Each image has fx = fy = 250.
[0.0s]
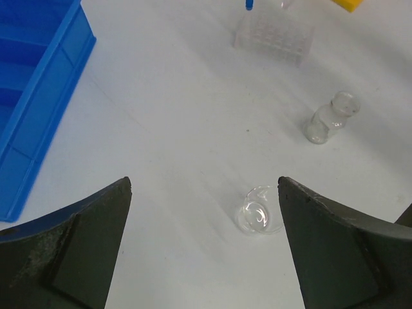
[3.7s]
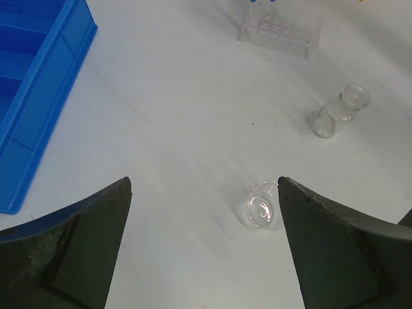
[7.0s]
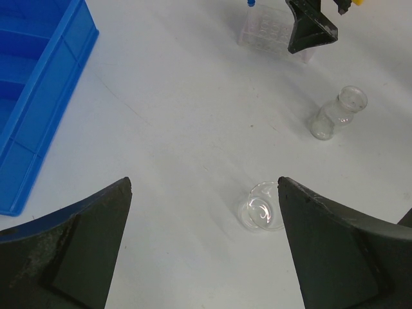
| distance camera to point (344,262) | 8.0cm |
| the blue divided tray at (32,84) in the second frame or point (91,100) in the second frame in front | the blue divided tray at (32,84) in the second frame |
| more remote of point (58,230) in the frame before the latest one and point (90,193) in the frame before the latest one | point (90,193) in the frame before the latest one |
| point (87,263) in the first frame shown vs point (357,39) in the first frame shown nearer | point (87,263) in the first frame shown |
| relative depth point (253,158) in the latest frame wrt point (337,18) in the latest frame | -11.8cm |
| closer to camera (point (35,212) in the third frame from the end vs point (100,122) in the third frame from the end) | point (35,212) in the third frame from the end |
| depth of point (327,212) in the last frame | 9.2cm |
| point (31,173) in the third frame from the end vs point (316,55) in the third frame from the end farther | point (316,55) in the third frame from the end |
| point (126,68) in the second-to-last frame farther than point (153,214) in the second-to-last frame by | 7.8cm |
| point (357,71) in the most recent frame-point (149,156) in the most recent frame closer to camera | point (149,156) in the most recent frame |
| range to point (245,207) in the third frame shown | 35.7cm |
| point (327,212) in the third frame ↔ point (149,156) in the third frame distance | 31.3cm |
